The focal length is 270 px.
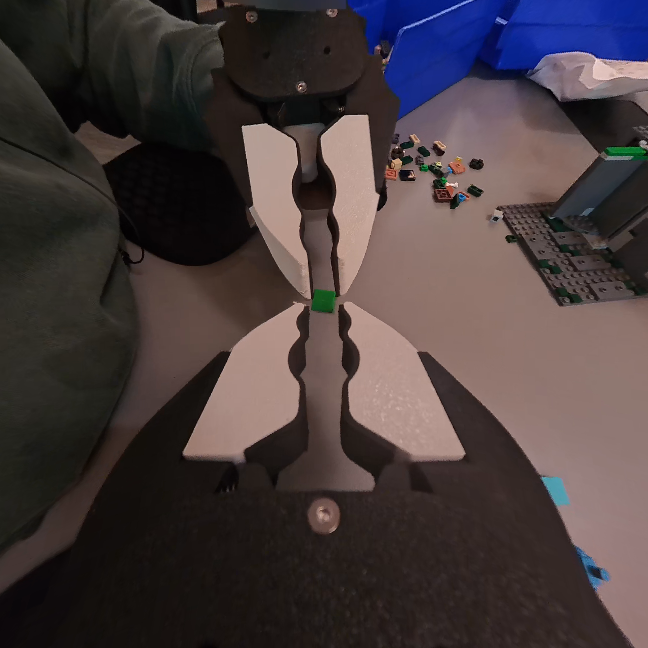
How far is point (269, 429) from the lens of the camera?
6.9 centimetres

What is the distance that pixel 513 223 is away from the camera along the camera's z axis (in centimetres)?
28.1

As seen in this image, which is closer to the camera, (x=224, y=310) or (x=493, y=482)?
(x=493, y=482)

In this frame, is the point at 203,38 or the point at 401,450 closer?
the point at 401,450

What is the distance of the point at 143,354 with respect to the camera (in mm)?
203

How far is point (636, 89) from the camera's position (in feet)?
1.142

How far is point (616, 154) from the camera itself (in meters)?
0.226

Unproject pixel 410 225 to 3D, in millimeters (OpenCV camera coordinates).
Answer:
(89, -101, 280)

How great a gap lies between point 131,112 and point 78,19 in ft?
0.202

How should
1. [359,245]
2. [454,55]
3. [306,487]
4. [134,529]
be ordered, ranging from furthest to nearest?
1. [454,55]
2. [306,487]
3. [359,245]
4. [134,529]

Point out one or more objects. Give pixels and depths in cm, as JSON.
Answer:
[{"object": "blue bin", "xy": [438, 52], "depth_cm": 33.7}]

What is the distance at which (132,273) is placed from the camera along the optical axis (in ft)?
0.777

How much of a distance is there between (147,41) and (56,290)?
21.0cm

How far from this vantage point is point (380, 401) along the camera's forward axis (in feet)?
0.251

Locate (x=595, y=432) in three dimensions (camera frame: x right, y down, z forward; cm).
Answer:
(18.9, 7.6, 18.9)

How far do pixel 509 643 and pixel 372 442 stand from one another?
1.41 inches

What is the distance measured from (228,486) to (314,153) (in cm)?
17.3

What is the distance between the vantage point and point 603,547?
0.159m
